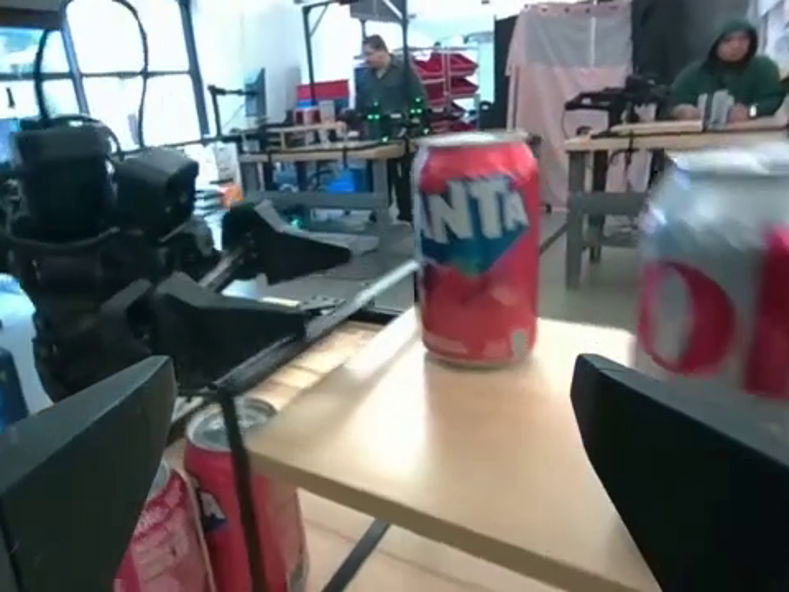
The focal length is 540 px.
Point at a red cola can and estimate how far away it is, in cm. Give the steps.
Pixel: (475, 175)
Edge pixels: (417, 251), (538, 246)
Size in pixels = √((538 - 417)² + (251 - 246)²) = 121 px
True size ≈ 6.3 cm
Distance from the camera = focal length · true size / size in pixels = 540 · 6.3 / 121 = 28.1 cm
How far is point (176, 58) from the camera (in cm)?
471.8
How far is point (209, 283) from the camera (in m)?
0.349
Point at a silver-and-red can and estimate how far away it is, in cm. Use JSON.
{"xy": [209, 459], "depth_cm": 29.6}
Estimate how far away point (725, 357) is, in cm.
13.0
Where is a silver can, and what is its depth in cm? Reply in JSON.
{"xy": [750, 301], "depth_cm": 12.3}
